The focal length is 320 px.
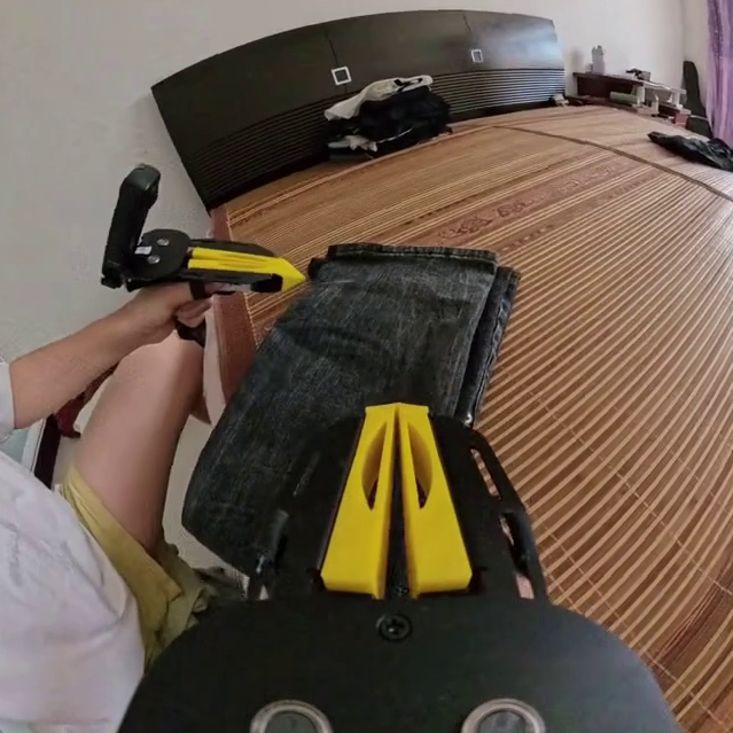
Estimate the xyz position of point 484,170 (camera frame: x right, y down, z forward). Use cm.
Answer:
(31.7, -55.1, 76.4)

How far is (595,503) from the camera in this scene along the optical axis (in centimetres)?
23.7

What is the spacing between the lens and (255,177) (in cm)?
137.2

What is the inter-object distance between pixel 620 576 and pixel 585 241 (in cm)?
52.8

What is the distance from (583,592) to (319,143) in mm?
1785

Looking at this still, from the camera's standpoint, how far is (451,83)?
4.287ft

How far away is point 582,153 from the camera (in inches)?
28.34

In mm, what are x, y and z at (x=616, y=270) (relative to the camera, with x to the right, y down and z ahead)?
(400, -159, 408)

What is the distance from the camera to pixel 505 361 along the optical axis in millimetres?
370

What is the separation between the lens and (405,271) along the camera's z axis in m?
0.456

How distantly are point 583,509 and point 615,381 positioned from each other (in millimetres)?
162

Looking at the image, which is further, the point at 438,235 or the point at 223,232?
the point at 223,232

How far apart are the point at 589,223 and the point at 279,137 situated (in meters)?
1.419

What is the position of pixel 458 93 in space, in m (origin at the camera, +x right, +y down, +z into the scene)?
(0.458, -1.501, 1.346)

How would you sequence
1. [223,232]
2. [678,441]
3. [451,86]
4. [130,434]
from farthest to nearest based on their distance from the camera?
[451,86] → [223,232] → [130,434] → [678,441]

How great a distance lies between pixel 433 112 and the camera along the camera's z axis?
3.254ft

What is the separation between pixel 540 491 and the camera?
0.863 feet

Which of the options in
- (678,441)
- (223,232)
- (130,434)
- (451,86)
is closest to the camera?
(678,441)

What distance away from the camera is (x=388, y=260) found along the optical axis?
0.484 meters

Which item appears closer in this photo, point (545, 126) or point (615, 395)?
point (615, 395)

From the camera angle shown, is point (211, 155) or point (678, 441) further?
point (211, 155)

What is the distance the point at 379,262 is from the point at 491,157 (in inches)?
26.95

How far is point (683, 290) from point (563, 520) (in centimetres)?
42.0
